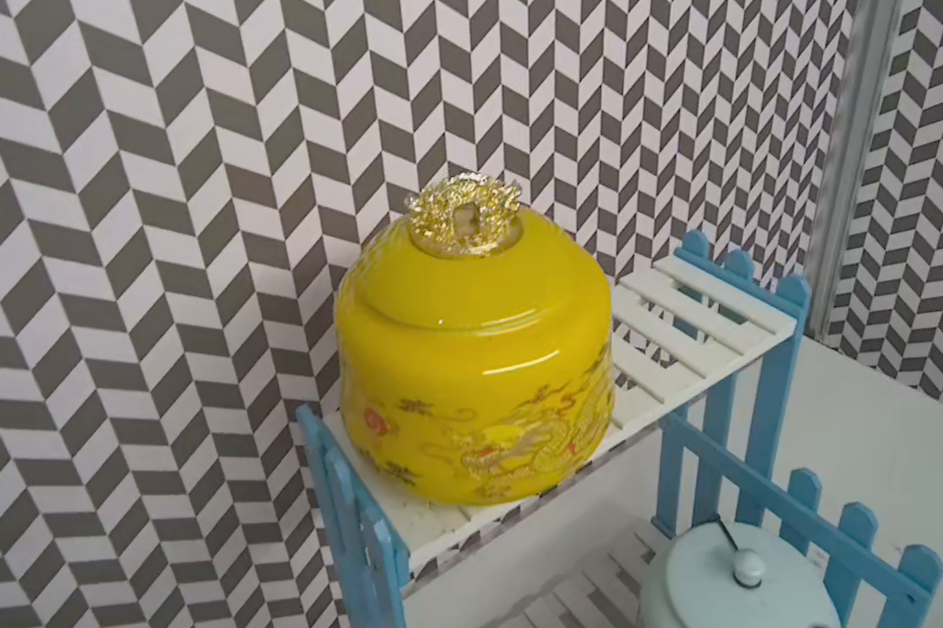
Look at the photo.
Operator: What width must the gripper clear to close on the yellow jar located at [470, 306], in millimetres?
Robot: ~115 millimetres.
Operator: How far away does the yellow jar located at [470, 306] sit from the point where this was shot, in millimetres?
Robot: ~266 millimetres.
